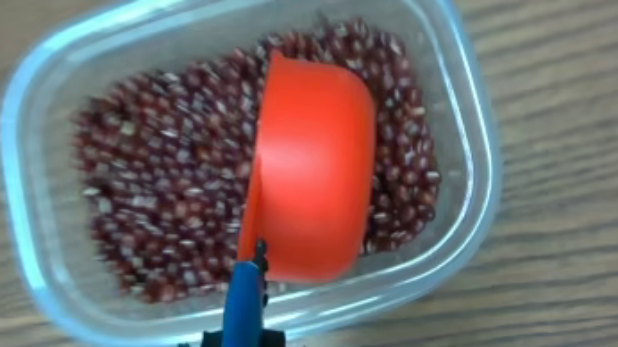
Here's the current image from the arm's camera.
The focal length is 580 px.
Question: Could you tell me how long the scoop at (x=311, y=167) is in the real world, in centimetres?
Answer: I'd guess 5.6 centimetres.

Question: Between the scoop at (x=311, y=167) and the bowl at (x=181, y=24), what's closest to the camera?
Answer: Looks like the scoop.

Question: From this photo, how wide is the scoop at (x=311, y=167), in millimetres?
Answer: Close to 29 millimetres.

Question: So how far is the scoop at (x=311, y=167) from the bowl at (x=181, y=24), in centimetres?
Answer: About 9.2 centimetres apart.

